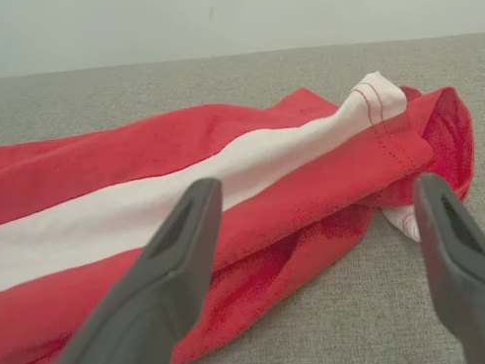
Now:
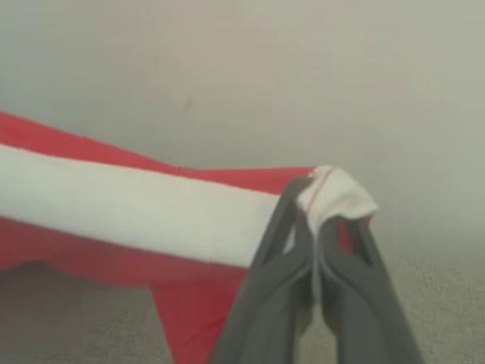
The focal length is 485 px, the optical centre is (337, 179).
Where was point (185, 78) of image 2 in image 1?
out of view
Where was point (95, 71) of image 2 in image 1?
[116, 14]
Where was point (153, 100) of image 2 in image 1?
[166, 21]
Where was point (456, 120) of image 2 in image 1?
out of view
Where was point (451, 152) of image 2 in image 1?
out of view
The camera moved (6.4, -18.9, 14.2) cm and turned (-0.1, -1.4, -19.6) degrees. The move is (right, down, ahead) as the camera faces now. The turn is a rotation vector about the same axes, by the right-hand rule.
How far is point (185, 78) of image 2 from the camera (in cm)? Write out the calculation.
Match in image 1: out of view, so can't triangulate
Depth ≈ 47.9 cm
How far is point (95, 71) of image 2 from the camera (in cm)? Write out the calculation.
Match in image 1: (116, 14)
Lens distortion: small
With the camera's turn undone = (116, 14) rotated by (0.1, 1.4, 19.6) degrees = (197, -47)
Shift in y = -47 - 71 = -118 px
Pixels from centre = -47 - 179 = -226 px
Depth = (focal length × move down - pixels from centre × move ahead) / shift = (485 × (-18.9) - (-226) × 14.2) / (-118) = (-9166.5 - (-3209.2)) / (-118) = -5957.3 / (-118) = 50.5 cm
